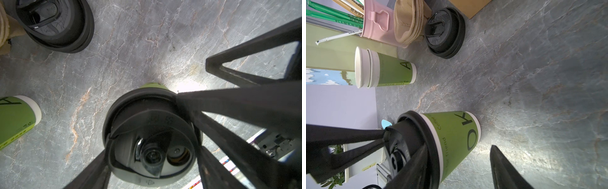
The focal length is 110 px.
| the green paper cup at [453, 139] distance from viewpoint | 12 centimetres |
